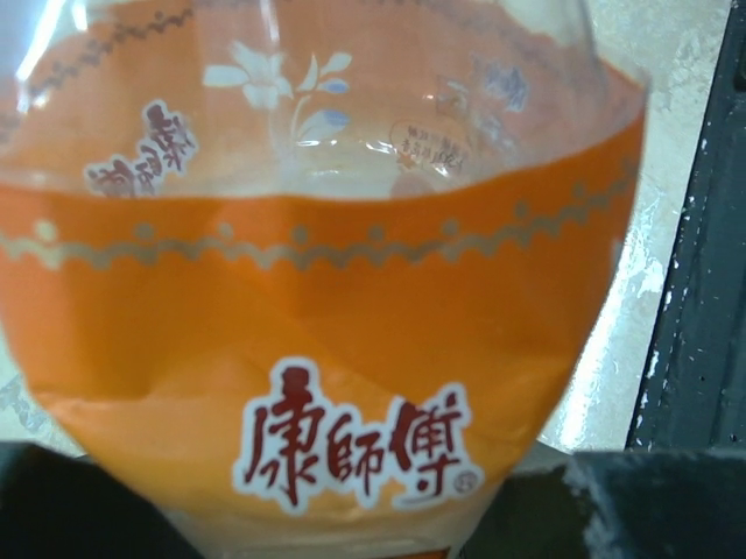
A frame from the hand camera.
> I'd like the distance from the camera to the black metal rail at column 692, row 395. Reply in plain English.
The camera depth at the black metal rail at column 692, row 395 is 27 cm.
